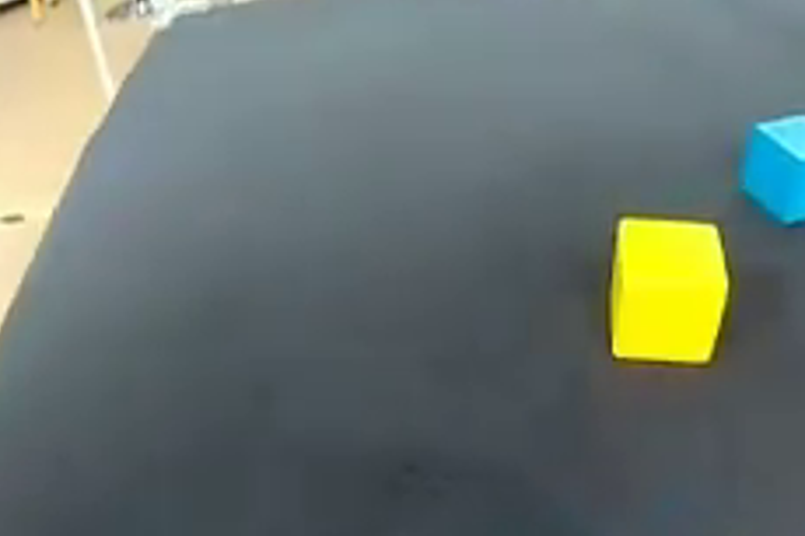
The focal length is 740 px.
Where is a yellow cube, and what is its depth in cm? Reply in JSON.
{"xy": [673, 285], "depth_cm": 19.7}
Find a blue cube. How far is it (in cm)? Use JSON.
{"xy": [796, 166], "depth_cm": 24.6}
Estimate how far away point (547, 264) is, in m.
0.25
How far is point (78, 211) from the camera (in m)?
0.28
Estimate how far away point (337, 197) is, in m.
0.28
